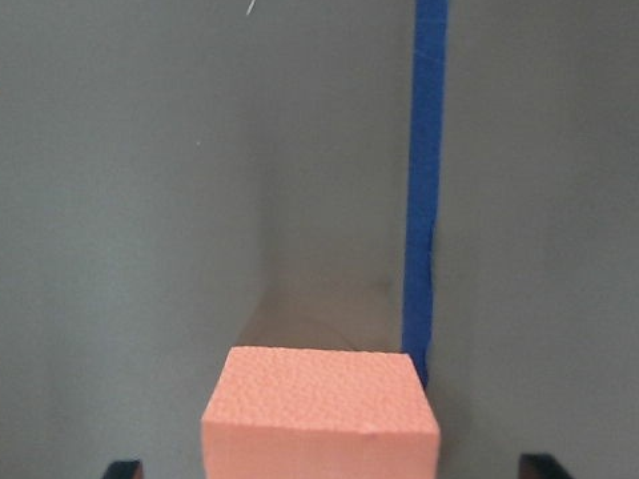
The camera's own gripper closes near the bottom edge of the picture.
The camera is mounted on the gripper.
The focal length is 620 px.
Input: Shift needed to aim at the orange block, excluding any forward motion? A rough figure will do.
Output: left by 2 millimeters; up by 14 millimeters
